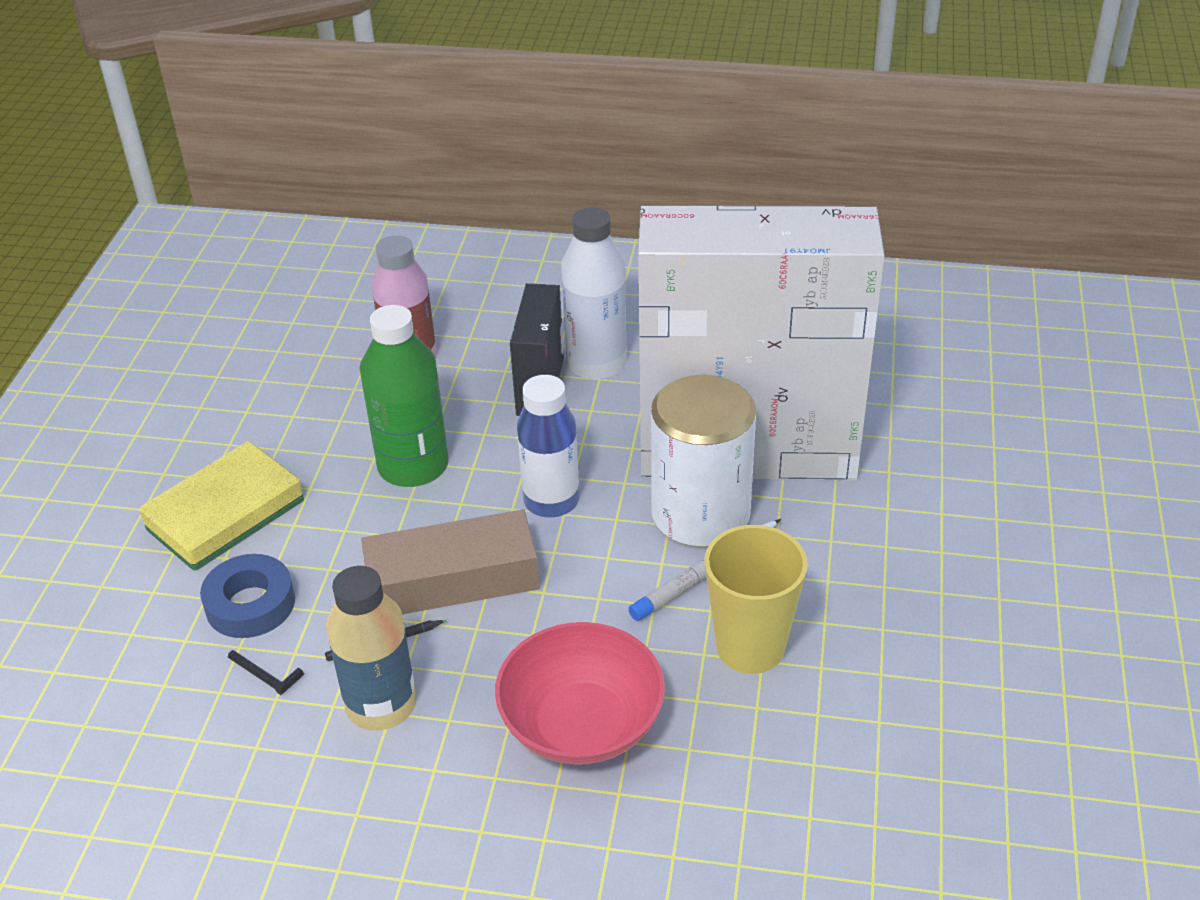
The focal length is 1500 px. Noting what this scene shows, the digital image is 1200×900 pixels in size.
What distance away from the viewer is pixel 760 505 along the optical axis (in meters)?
1.134

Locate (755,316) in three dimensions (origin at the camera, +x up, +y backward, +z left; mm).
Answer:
(93, -1048, -109)

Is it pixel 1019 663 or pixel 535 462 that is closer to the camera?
pixel 1019 663

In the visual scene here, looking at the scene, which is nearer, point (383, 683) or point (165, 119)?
point (383, 683)

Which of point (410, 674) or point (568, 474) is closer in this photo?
point (410, 674)

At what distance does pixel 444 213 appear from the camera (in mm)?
1574

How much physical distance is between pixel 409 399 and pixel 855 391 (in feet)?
1.071

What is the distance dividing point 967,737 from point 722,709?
0.159 m

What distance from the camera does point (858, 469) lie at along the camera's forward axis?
116.0cm

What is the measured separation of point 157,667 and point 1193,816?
685 millimetres

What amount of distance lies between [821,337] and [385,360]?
1.030ft

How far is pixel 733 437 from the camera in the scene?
103.3cm

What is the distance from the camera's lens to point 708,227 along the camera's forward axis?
1.037 meters

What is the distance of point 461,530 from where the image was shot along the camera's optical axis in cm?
107.5

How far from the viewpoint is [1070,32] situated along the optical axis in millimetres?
3075

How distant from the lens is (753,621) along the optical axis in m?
0.968

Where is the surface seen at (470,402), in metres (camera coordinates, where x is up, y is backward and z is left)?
(0.039, -1.232, 0.107)
